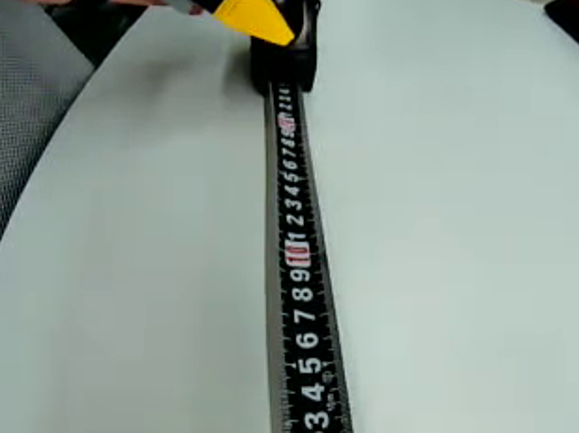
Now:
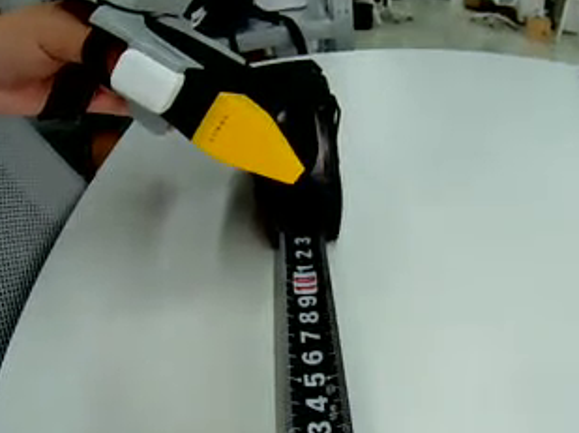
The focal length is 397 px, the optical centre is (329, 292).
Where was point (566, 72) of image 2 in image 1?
[530, 8]
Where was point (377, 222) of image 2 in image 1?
[346, 83]
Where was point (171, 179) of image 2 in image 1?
[174, 57]
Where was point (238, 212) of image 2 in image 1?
[235, 75]
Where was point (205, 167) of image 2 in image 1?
[206, 47]
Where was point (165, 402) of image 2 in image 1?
[175, 188]
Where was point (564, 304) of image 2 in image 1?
[494, 145]
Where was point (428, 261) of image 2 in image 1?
[384, 108]
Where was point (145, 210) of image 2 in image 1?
[153, 78]
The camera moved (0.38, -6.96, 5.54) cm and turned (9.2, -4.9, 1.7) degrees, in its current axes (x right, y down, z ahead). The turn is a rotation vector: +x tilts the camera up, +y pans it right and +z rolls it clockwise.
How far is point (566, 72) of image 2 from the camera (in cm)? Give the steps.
Match in image 1: (530, 8)
Lens distortion: too large to triangulate
Depth: about 44.6 cm
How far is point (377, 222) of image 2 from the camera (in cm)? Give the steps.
Match in image 1: (346, 83)
Lens distortion: too large to triangulate
Depth: about 22.9 cm
